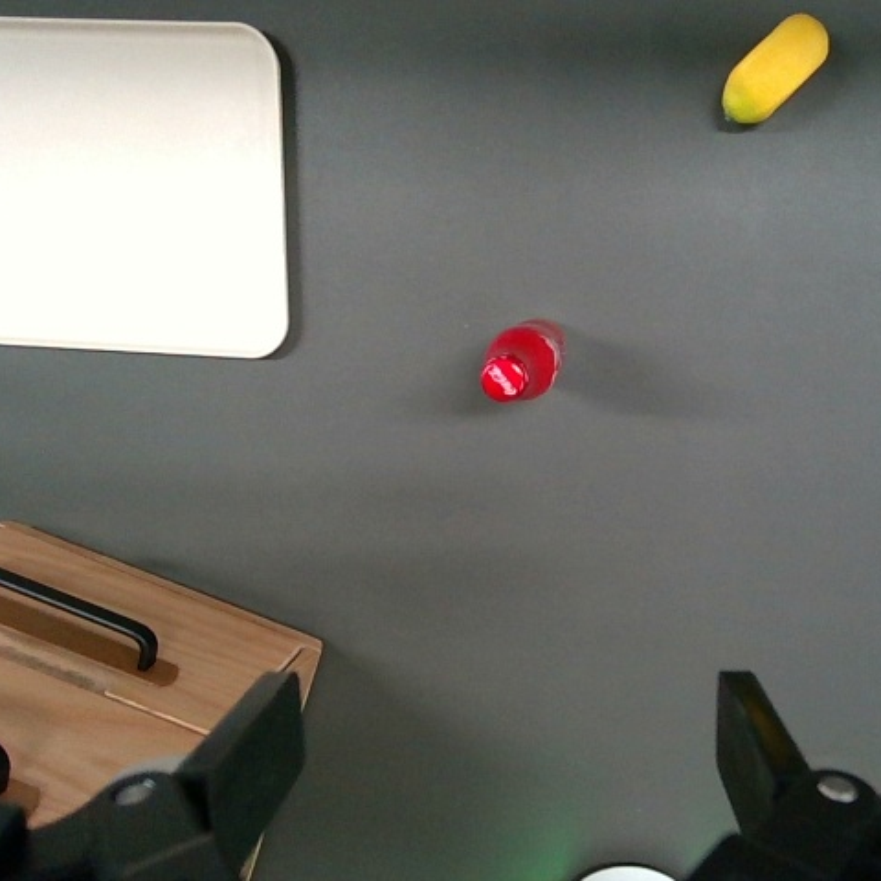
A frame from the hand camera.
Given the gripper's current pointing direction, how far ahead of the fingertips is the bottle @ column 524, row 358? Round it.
Approx. 29 cm.
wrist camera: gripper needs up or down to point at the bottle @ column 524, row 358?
The gripper should go up.
